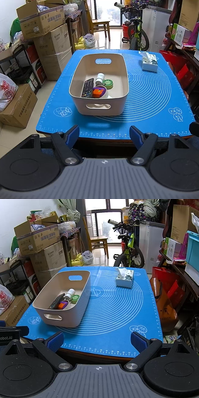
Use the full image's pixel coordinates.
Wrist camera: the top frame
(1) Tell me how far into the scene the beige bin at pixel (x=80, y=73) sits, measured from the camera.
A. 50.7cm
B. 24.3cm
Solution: A.
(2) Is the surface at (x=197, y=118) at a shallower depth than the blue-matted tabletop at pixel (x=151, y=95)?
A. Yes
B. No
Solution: B.
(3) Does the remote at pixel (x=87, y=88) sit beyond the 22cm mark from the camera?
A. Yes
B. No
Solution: A.
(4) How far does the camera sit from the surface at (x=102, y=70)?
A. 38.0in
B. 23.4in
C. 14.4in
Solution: B.
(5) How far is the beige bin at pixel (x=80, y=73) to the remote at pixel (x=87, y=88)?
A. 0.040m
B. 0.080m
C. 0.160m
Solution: B.
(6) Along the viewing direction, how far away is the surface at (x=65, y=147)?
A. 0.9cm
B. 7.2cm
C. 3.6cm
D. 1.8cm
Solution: B.
